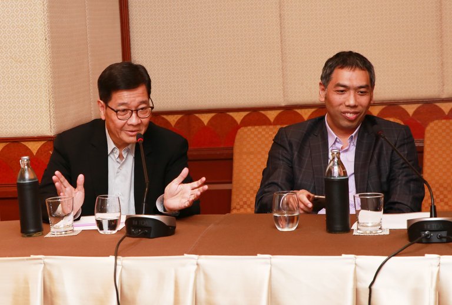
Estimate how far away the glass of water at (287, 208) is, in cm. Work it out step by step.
Edge pixels: (285, 191), (285, 231)
Actual size ≈ 11.3 cm
Apparent size = 231 − 191 = 40 px
Focal length ≈ 1230 px
Distance = focal length × actual size ÷ apparent size = 1230 × 11.3 ÷ 40 = 347.5 cm
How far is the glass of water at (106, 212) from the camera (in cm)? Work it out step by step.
Edge pixels: (107, 194), (107, 234)
Actual size ≈ 11.3 cm
Apparent size = 234 − 194 = 40 px
Distance = focal length × actual size ÷ apparent size = 1230 × 11.3 ÷ 40 = 347.5 cm
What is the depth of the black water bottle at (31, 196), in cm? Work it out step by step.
Edge pixels: (25, 155), (32, 236)
Actual size ≈ 23.5 cm
Apparent size = √((32 − 25)² + (236 − 155)²) = 81 px
Distance = focal length × actual size ÷ apparent size = 1230 × 23.5 ÷ 81 = 356.9 cm
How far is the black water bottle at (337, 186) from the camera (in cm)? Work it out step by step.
Edge pixels: (335, 148), (338, 233)
Actual size ≈ 23.6 cm
Apparent size = √((338 − 335)² + (233 − 148)²) = 85 px
Distance = focal length × actual size ÷ apparent size = 1230 × 23.6 ÷ 85 = 341.5 cm
